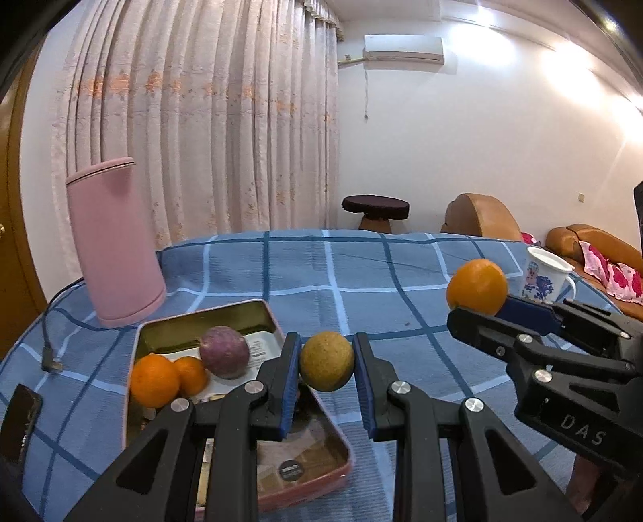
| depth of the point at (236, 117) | 110.8 cm. |
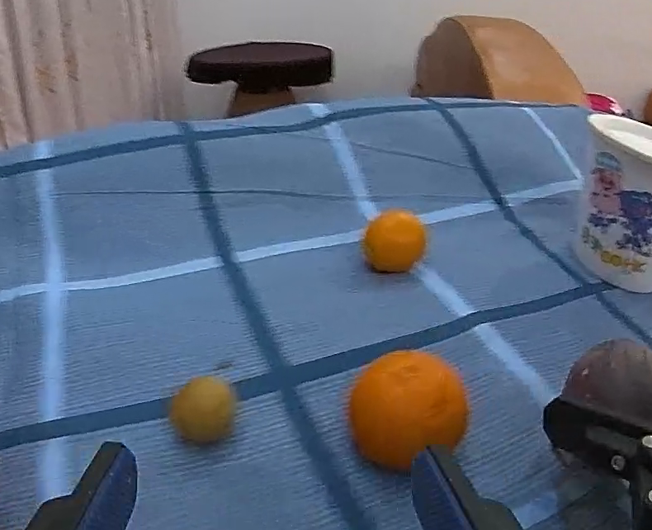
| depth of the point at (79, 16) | 157.7 cm. |
